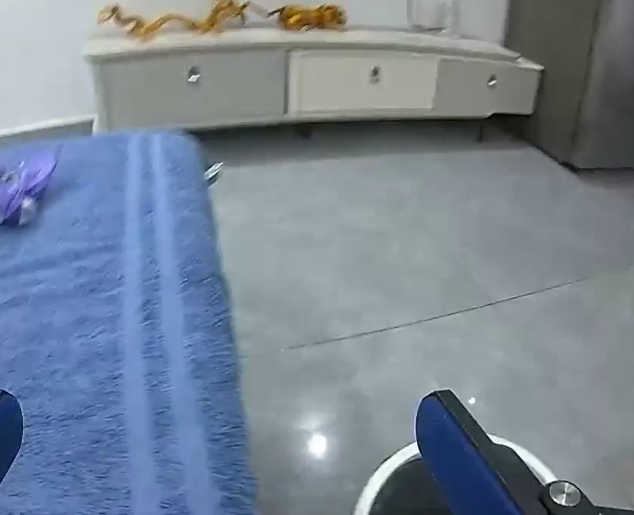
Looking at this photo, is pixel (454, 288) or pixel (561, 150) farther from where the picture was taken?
pixel (561, 150)
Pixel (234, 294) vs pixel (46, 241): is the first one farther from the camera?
yep
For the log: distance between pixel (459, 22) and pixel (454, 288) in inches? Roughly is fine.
approximately 52 inches
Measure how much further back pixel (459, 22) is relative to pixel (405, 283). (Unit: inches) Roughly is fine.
approximately 28 inches
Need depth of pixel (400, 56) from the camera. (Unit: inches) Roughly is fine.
approximately 59 inches
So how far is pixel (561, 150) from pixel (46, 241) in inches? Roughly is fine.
approximately 78 inches
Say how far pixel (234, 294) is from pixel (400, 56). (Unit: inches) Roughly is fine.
approximately 40 inches
